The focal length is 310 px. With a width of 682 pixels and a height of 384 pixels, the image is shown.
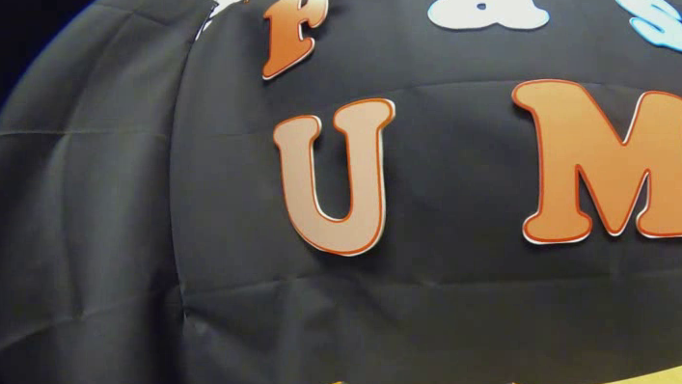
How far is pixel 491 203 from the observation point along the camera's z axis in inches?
18.11

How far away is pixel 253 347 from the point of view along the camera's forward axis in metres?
0.656

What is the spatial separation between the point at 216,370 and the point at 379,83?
0.816 meters

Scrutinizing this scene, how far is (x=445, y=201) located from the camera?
1.604 ft

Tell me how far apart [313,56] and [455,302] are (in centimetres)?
64.5

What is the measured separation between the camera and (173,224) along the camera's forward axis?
70.5 centimetres

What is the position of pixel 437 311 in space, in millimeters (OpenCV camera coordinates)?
(172, 246, 504)

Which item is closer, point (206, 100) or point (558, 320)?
point (558, 320)

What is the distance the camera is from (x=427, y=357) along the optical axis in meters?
0.520

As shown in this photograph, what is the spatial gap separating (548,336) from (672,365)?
420mm

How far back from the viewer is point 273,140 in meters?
0.671

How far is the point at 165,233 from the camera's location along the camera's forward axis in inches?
27.25

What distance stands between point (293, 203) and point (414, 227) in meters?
0.260

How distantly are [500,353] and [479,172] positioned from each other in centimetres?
40.1

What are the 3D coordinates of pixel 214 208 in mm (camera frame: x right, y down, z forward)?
(-297, 28, 683)

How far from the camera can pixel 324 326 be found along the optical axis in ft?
2.058

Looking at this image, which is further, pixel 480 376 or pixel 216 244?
pixel 216 244

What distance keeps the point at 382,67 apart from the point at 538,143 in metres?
0.324

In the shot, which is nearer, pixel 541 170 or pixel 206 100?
pixel 541 170

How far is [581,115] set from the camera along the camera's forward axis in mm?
396

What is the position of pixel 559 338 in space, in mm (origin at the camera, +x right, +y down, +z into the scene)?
(403, 302, 410)
